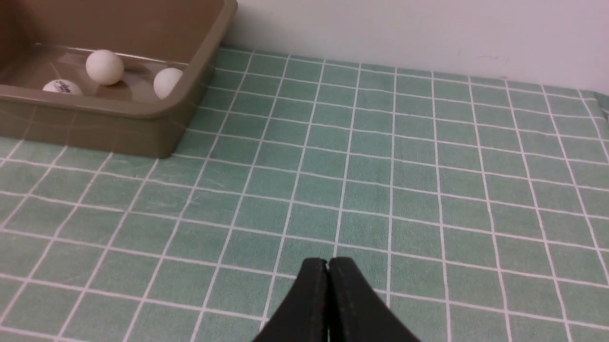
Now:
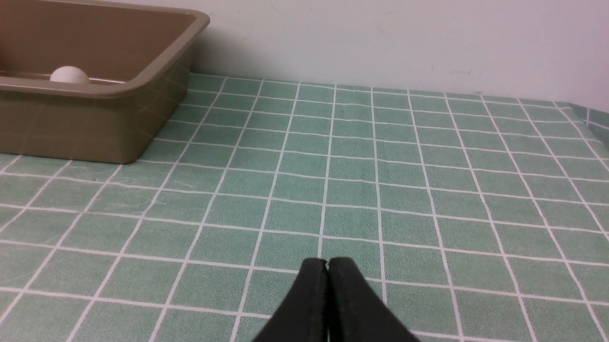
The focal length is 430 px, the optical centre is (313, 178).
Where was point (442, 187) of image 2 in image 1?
[452, 193]
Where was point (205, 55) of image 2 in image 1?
[232, 30]
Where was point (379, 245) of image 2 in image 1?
[387, 255]
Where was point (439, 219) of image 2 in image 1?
[445, 229]
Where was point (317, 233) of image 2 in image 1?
[332, 241]
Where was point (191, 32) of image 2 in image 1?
[222, 23]
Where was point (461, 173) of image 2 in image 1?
[472, 177]
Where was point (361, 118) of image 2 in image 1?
[383, 107]
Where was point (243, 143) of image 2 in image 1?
[268, 136]
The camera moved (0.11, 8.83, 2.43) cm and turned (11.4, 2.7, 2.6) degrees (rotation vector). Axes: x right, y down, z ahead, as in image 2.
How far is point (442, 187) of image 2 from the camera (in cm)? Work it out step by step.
Match in image 1: (452, 193)
Lens distortion: small
Corrected for the turn = (452, 193) rotated by (-11.4, -2.7, -2.6) degrees = (436, 274)
Shift in y = 274 - 187 = 87 px
Pixels from centre = 274 - 178 = 96 px
Depth = (focal length · move down - pixels from centre · move ahead) / shift = (430 · 8.83 - 96 · 2.43) / 87 = (3796.9 - 233.28) / 87 = 3563.62 / 87 = 41.0 cm
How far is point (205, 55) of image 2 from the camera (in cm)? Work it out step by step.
Match in image 1: (232, 30)
Lens distortion: small
Corrected for the turn = (232, 30) rotated by (-11.4, -2.7, -2.6) degrees = (210, 124)
Shift in y = 124 - 55 = 69 px
Pixels from centre = 124 - 178 = -54 px
Depth = (focal length · move down - pixels from centre · move ahead) / shift = (430 · 8.83 - (-54) · 2.43) / 69 = (3796.9 - (-131.22)) / 69 = 3928.12 / 69 = 56.9 cm
